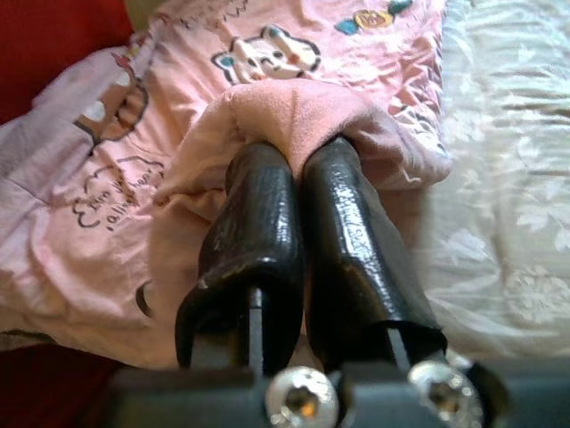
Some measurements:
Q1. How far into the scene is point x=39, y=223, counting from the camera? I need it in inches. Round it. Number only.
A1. 18

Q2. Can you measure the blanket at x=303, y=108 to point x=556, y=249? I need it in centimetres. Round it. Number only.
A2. 41

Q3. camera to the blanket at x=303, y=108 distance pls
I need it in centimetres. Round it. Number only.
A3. 9

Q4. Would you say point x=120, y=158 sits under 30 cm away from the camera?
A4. no

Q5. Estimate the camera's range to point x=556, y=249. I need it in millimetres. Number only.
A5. 371

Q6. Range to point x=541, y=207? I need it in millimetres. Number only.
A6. 403

